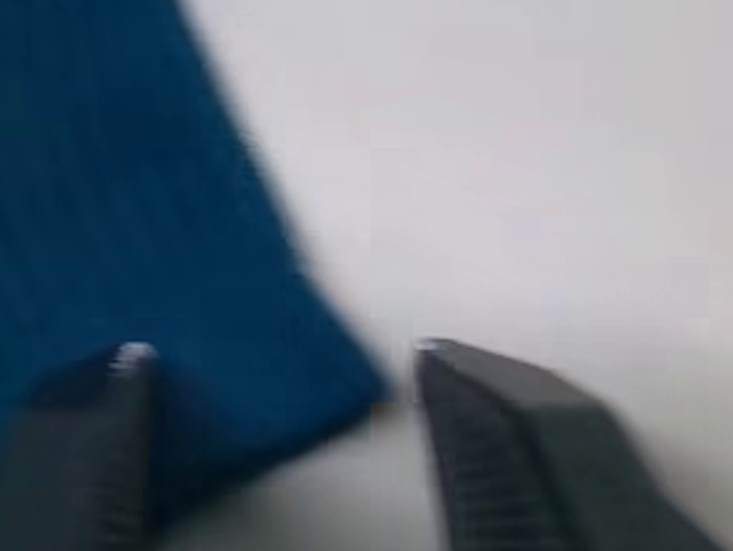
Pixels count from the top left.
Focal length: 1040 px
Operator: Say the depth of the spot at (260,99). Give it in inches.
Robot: 5 inches.
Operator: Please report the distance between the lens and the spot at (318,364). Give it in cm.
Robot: 10 centimeters.
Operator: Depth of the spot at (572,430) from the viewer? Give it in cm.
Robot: 8 centimeters.
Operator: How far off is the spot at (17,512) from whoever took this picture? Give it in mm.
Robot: 64 millimeters.
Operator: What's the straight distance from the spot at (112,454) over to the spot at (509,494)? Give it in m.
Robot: 0.03 meters.
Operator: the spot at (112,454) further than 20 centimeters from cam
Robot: No.
